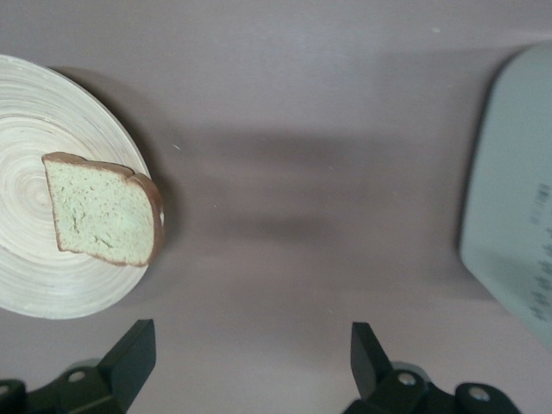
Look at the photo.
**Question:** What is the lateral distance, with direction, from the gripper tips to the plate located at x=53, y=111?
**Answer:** 22.5cm left

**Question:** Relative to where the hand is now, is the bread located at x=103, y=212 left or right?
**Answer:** left

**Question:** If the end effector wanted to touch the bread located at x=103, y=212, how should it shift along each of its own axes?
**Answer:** 17.8cm left, then 3.2cm up, then 20.5cm forward

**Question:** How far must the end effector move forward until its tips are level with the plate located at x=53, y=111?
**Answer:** ~20.5cm

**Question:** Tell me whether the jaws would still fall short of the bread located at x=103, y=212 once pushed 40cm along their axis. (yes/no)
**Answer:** no

